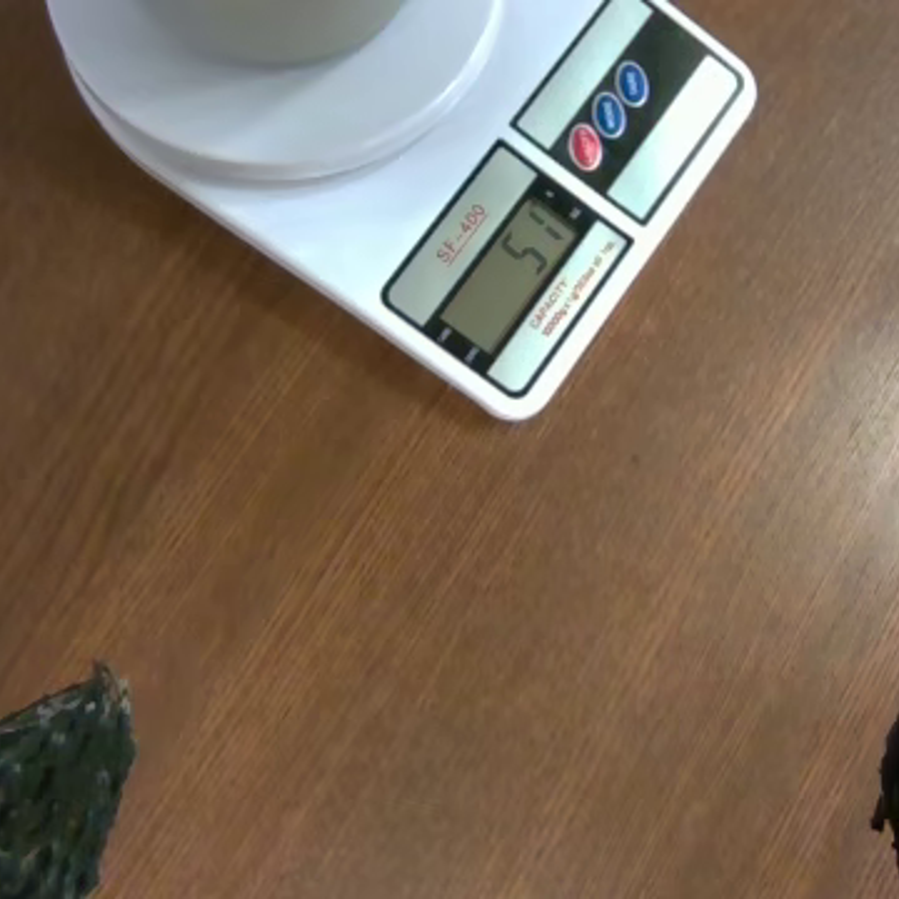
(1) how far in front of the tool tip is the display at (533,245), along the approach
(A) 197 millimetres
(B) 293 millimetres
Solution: (A) 197 millimetres
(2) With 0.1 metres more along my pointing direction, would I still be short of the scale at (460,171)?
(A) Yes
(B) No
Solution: (A) Yes
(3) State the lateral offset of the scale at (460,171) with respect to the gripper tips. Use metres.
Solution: left 0.019 metres
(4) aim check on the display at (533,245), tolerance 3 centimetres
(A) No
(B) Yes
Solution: (B) Yes
